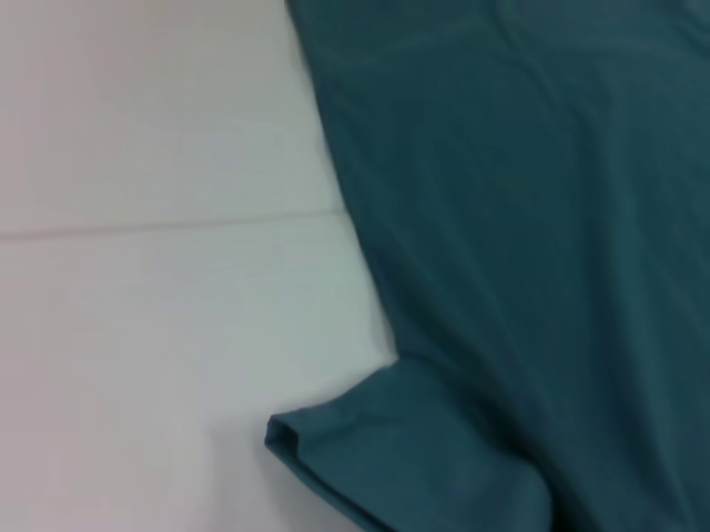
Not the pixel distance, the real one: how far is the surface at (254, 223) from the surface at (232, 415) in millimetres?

114 millimeters

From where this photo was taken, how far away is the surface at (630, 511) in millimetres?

257 millimeters

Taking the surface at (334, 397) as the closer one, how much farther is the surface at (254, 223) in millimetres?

66 millimeters

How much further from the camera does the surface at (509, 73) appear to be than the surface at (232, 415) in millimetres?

227 millimeters

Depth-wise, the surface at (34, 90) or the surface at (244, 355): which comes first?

the surface at (244, 355)

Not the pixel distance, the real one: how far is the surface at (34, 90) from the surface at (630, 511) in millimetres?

377 millimeters

